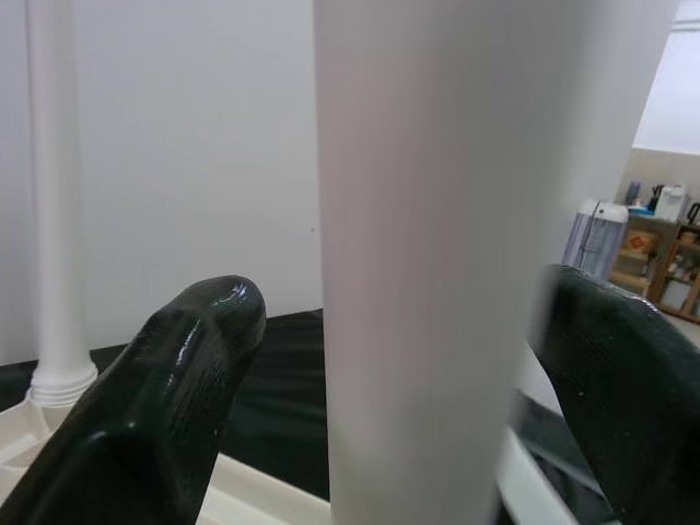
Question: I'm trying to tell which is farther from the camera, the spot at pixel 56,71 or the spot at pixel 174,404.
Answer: The spot at pixel 56,71.

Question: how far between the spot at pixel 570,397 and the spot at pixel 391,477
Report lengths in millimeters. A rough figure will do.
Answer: ~35 millimetres.

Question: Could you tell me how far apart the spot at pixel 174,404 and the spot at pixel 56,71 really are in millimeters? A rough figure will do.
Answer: ~370 millimetres.

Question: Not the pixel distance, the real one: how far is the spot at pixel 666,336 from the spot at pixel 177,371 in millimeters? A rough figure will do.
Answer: ~71 millimetres.

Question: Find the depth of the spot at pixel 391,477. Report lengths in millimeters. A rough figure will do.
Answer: ~80 millimetres.

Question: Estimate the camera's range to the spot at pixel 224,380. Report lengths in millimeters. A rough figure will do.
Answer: ~76 millimetres.

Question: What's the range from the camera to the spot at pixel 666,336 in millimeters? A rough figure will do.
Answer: ~65 millimetres.

